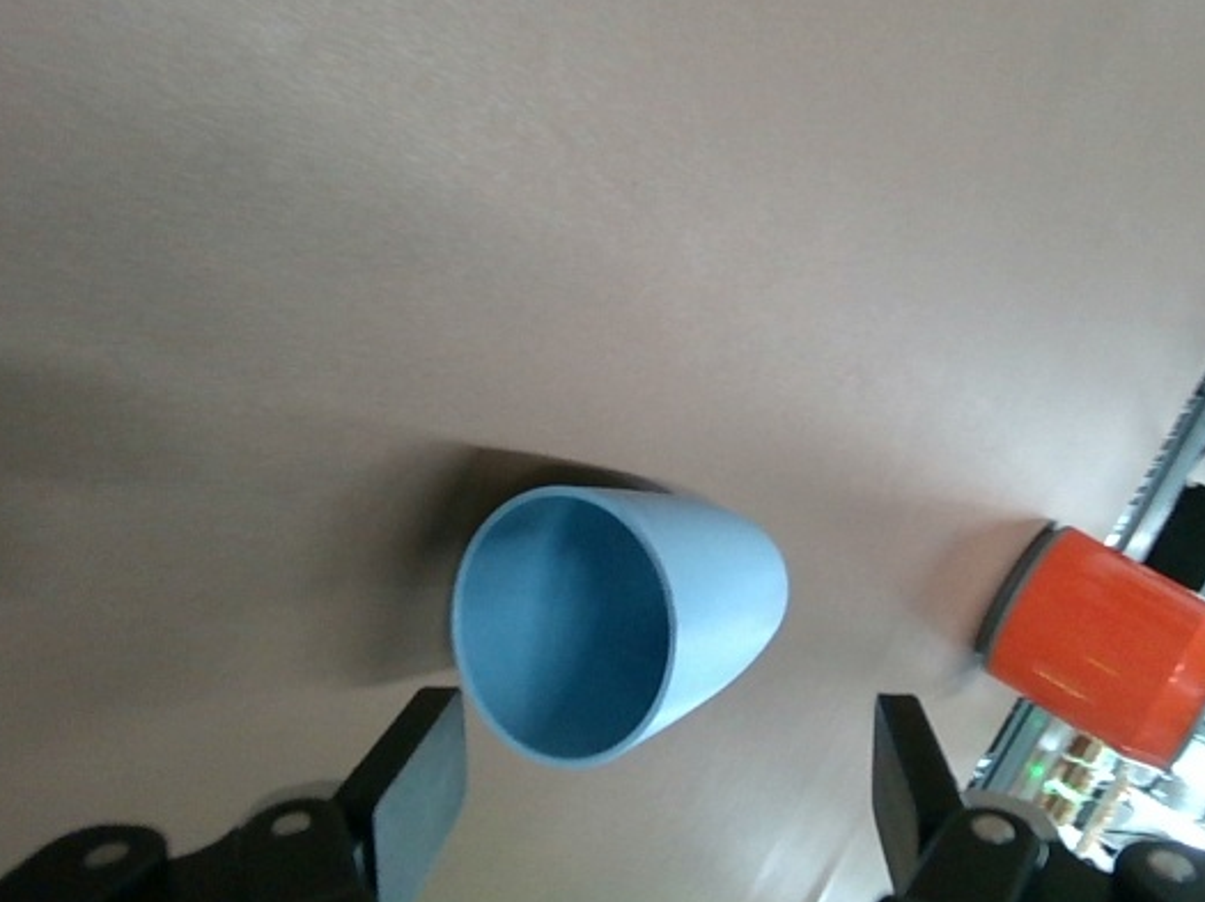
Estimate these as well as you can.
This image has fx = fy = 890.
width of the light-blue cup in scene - 72 mm.
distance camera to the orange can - 853 mm.
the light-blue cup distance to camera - 297 mm.
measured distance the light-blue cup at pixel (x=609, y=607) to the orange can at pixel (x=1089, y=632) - 693 mm.
